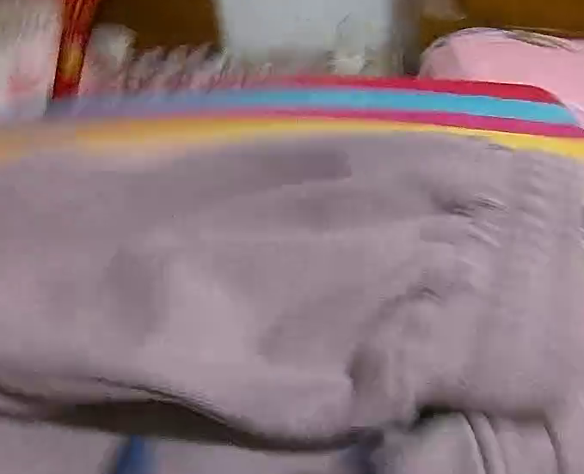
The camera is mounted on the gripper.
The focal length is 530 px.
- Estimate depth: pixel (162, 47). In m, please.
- 1.65 m
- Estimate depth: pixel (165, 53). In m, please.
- 1.65 m
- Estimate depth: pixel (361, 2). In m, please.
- 1.51 m
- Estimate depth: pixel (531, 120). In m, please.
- 0.45 m
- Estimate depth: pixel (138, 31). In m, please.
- 1.62 m
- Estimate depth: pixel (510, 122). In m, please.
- 0.44 m
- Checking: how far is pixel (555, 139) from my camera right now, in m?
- 0.41 m
